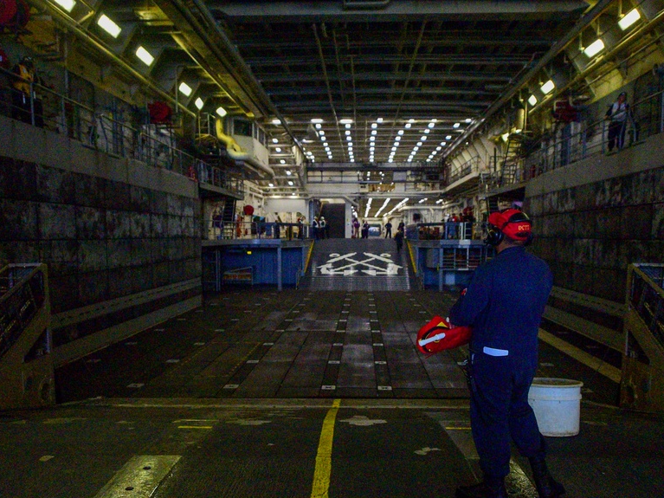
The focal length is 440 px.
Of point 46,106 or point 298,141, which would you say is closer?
point 46,106

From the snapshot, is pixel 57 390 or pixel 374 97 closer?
pixel 57 390

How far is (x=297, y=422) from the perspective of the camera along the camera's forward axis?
4945mm

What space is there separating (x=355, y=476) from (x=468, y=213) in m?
22.0

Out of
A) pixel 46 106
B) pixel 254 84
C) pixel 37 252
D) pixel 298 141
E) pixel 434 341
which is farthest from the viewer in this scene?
pixel 298 141

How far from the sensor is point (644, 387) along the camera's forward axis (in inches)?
238

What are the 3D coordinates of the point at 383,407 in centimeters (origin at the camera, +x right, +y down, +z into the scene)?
(78, 239, 669)

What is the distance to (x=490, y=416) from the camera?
287 centimetres

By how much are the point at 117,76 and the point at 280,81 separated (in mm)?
7756

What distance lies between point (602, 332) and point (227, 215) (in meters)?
18.1

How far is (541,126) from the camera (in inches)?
827

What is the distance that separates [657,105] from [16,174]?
1557 cm

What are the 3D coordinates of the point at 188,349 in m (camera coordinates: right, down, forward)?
(-3.56, 2.49, 11.00)

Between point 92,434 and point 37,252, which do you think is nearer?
point 92,434

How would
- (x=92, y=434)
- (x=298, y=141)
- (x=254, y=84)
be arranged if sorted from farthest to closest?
(x=298, y=141) → (x=254, y=84) → (x=92, y=434)

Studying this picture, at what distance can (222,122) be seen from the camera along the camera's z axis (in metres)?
25.9

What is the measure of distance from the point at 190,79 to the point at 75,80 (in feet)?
24.4

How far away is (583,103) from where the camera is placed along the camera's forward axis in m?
17.1

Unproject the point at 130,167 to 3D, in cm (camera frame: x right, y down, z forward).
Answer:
(-603, -243, 1326)

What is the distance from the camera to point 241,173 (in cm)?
2862

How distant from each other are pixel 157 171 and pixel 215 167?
635 centimetres

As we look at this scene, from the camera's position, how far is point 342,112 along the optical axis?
25.3 m

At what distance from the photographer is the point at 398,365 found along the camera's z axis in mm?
9470
